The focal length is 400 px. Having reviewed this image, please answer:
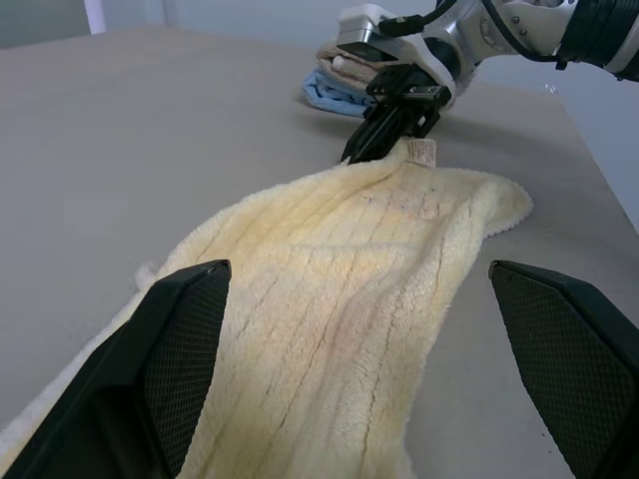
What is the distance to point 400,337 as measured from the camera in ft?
0.506

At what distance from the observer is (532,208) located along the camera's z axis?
30.3 cm

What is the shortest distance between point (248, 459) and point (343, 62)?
36.1 cm

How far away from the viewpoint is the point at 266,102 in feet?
1.448

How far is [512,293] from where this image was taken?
0.309 feet

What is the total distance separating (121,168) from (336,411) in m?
0.249

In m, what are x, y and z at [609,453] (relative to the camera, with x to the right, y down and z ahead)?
(0.046, 0.034, 0.062)

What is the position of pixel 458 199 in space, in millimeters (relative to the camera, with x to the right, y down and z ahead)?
(104, -32, 295)

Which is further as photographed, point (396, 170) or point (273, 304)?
point (396, 170)

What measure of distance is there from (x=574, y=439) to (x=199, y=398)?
7.1cm

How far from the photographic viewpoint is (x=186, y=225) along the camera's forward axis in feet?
0.786

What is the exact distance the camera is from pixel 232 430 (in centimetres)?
14.1

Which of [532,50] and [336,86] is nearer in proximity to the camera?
[532,50]

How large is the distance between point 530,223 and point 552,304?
0.773 feet

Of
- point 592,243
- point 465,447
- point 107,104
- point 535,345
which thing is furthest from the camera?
point 107,104

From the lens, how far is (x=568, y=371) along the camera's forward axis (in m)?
0.072

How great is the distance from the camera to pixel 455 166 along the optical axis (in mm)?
347

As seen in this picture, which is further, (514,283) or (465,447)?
(465,447)

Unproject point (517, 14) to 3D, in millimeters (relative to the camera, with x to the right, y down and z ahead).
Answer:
(150, -174, 296)

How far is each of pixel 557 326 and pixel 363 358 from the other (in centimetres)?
8.4

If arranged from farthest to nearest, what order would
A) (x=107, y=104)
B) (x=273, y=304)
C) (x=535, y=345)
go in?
(x=107, y=104) > (x=273, y=304) > (x=535, y=345)

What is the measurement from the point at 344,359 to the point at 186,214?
146 millimetres

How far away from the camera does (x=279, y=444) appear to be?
0.139 meters
